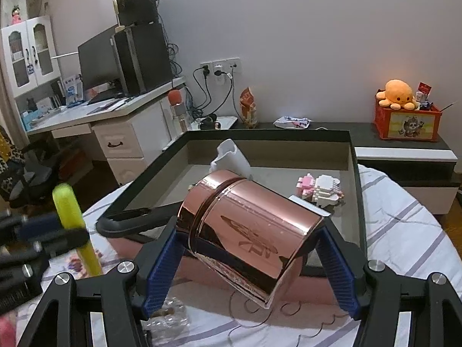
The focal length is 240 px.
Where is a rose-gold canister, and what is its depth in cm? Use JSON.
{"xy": [248, 232], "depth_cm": 8.1}
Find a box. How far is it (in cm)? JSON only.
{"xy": [407, 125], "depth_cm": 90.1}
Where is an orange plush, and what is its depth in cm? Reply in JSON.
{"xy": [396, 96], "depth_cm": 86.8}
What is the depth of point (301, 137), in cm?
34.4
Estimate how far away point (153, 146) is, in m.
1.101
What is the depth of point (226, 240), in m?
0.082
